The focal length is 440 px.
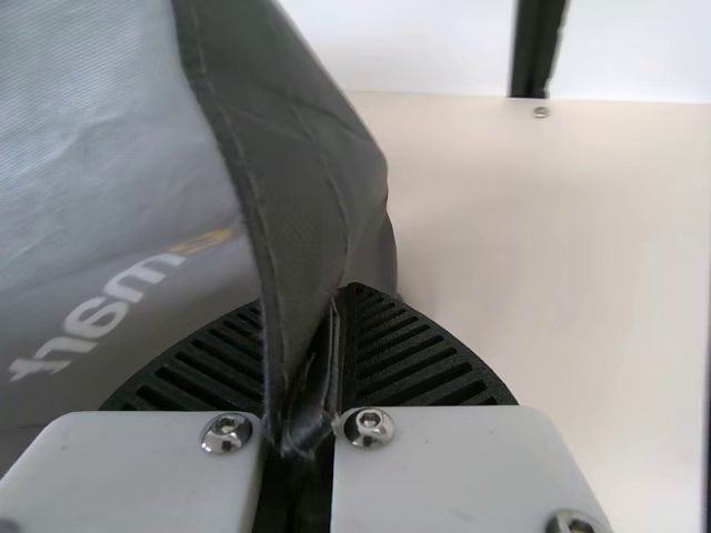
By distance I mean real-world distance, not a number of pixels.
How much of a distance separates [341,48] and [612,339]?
399 millimetres

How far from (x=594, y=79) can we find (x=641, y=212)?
14.1 cm

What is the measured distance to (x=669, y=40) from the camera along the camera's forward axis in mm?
372

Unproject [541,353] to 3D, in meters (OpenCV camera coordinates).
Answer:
(0.166, 0.079, 0.389)

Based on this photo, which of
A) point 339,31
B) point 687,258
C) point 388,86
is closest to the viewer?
point 687,258

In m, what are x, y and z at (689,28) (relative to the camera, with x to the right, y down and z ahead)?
(0.276, -0.197, 0.359)

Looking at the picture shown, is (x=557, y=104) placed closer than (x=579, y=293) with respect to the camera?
No

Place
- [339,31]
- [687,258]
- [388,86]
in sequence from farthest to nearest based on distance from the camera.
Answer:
[388,86] > [339,31] > [687,258]

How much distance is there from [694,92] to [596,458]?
35.5cm

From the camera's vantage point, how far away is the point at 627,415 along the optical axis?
35.7 centimetres

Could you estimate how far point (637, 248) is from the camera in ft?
1.305

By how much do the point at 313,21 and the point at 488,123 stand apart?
215mm

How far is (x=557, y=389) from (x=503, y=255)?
131 mm

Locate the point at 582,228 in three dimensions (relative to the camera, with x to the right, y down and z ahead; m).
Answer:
(0.217, -0.036, 0.416)

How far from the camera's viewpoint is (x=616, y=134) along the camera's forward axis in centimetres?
43.8

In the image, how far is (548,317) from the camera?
0.398 meters

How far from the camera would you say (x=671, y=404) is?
0.352m

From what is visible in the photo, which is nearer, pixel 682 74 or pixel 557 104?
pixel 682 74

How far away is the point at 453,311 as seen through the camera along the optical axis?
0.422 m

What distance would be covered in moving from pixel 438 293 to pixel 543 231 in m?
0.119

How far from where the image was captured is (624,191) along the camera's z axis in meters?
0.418

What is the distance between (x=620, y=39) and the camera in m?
0.383
